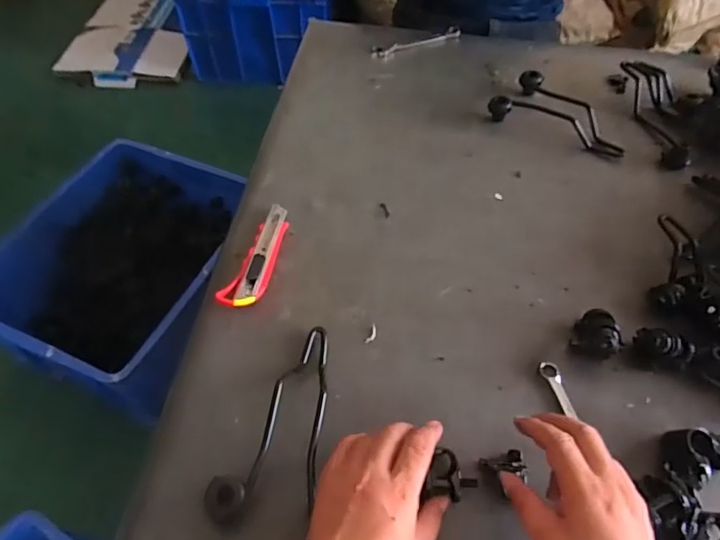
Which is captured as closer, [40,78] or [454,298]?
[454,298]

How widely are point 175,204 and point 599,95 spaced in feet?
3.149

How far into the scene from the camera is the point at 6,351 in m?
1.290

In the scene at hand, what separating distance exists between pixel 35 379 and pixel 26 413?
8.0cm

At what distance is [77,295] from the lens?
1.144 meters

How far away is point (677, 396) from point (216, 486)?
0.448m

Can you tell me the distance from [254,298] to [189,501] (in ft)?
0.682

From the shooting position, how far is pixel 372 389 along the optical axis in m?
0.500

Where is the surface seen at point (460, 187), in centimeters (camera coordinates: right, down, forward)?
(13.3, -10.9, 66.4)

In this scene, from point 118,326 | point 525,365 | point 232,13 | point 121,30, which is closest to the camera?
point 525,365

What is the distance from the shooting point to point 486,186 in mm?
668

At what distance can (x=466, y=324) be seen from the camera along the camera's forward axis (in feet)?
1.807

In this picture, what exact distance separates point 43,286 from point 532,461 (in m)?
1.108

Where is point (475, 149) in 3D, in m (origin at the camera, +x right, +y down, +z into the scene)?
(0.163, -0.169, 0.705)

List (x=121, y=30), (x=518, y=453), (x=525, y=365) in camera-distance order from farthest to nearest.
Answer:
1. (x=121, y=30)
2. (x=525, y=365)
3. (x=518, y=453)

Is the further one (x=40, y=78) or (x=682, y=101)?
(x=40, y=78)

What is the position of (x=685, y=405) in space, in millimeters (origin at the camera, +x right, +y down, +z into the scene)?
(323, 134, 498)

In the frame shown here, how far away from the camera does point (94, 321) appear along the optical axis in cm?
114.0

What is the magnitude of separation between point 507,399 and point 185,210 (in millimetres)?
994

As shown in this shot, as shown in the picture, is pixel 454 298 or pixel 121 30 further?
pixel 121 30

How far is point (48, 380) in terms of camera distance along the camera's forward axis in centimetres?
122.9

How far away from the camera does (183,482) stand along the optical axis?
45.5 cm

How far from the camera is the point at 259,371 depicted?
0.509m
